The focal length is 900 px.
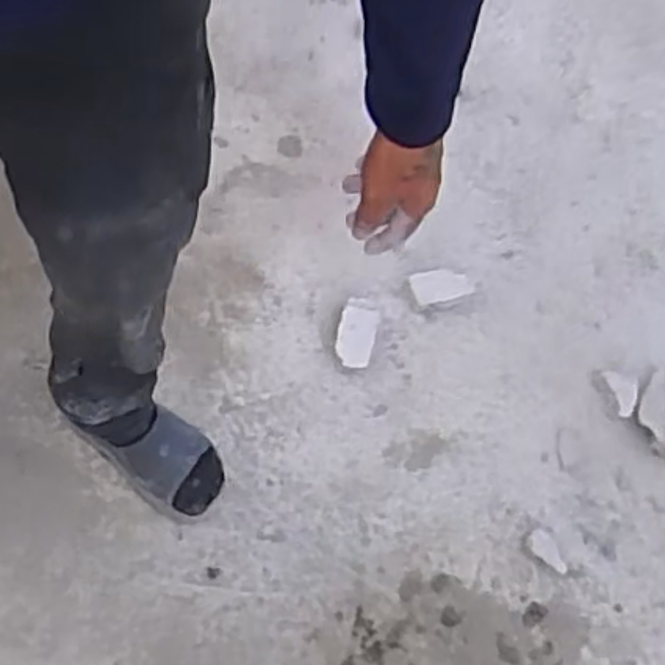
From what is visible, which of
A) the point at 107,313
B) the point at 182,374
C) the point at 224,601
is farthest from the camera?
the point at 182,374

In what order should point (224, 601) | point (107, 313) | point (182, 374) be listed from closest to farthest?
point (107, 313) → point (224, 601) → point (182, 374)

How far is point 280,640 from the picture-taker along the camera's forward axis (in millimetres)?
1070

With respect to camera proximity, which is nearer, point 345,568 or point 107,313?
point 107,313

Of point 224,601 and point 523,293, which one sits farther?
point 523,293

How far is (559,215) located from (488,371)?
26.8 centimetres

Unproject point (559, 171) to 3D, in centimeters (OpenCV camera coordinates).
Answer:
(33.0, -23.2, 139.6)

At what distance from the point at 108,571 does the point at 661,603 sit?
70.4cm

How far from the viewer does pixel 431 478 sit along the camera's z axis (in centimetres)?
118.2

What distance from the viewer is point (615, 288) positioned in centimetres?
131.1

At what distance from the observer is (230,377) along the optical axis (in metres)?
1.207

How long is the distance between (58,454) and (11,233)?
0.318 metres

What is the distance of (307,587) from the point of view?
3.622 ft

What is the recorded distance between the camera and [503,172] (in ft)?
4.498

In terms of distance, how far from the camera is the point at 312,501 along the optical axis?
115.0cm

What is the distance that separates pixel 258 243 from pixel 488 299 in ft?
1.086

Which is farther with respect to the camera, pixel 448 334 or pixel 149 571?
pixel 448 334

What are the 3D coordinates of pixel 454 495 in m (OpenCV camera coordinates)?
(0.158, 0.215, 1.177)

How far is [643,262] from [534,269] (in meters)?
0.166

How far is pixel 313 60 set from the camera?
1420 mm

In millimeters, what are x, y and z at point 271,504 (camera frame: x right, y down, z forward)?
(-79, 223, 1141)

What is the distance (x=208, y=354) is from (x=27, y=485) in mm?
296

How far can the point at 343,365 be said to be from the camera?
1227 mm
